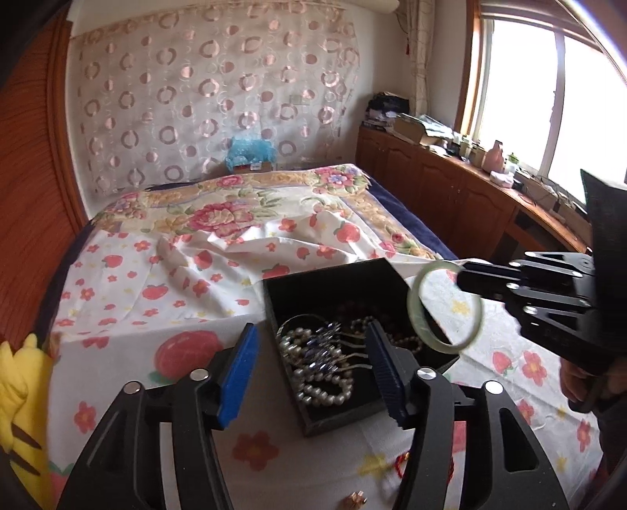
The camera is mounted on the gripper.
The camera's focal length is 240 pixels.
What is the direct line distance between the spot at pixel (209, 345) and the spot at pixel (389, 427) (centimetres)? about 17.9cm
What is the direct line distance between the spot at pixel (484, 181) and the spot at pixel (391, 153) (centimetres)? about 83.3cm
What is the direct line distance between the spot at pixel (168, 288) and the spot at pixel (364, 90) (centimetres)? about 210.2cm
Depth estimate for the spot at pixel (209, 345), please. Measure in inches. about 8.2in
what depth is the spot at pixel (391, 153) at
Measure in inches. about 65.2in
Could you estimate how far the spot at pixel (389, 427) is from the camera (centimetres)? about 16.1cm
